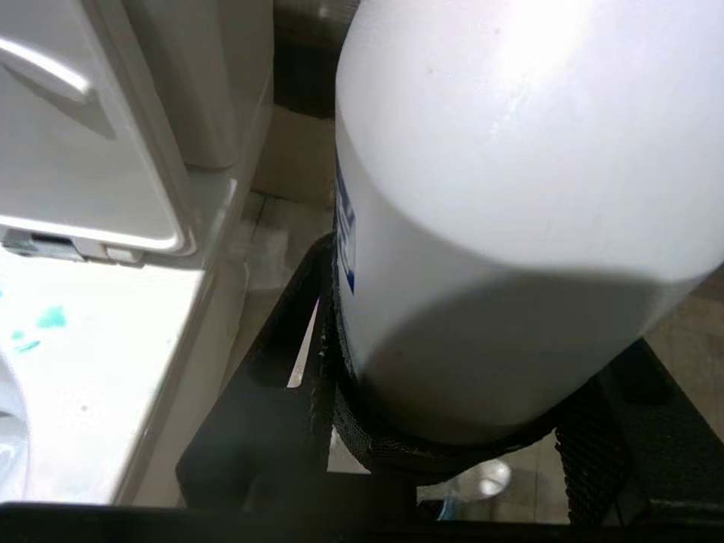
Can you tell if the spot at pixel (167, 350) is closer to the camera than the cleaner seen at (532, 189)?
no
distance camera the spot at pixel (191, 290)
Answer in m.
From the lens, the spot at pixel (191, 290) is about 0.408 m away.
How far back from the lens is the spot at pixel (16, 453)? Answer in m.
Measured from the camera, the spot at pixel (16, 453) is 0.531 m away.
What's the z-distance of the spot at pixel (126, 403) from the camera? Answer in m.
Measured from the camera, the spot at pixel (126, 403) is 0.369 m away.
The spot at pixel (289, 407) or the spot at pixel (216, 156), farther from camera?
Measured from the camera, the farther of the spot at pixel (289, 407) and the spot at pixel (216, 156) is the spot at pixel (216, 156).
Work out how far the spot at pixel (667, 449) is from the camera's viewpoint. Answer in m.
From the viewpoint of this photo, the spot at pixel (667, 449) is 0.068 m away.
Find the real distance, not the image one, between the cleaner seen at (532, 189) and the spot at pixel (167, 350). Answer in m.
As the crow flies, the cleaner seen at (532, 189) to the spot at pixel (167, 350) is 0.387 m.
